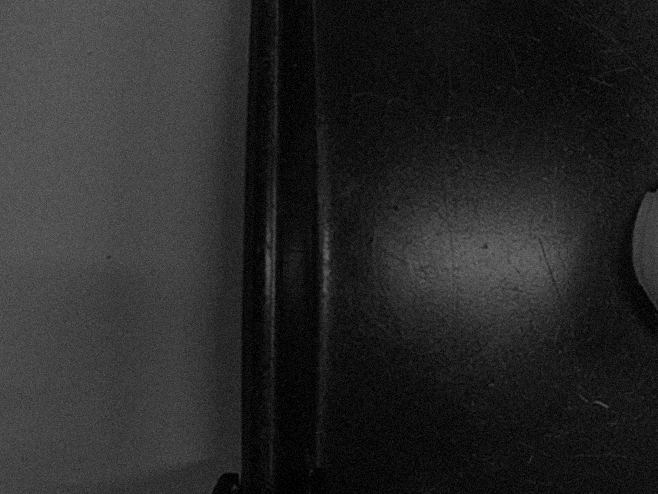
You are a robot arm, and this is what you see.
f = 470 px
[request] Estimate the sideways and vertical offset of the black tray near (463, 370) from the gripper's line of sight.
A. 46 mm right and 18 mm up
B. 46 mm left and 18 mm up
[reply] A
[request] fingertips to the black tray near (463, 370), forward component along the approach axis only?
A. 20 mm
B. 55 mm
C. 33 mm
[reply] A
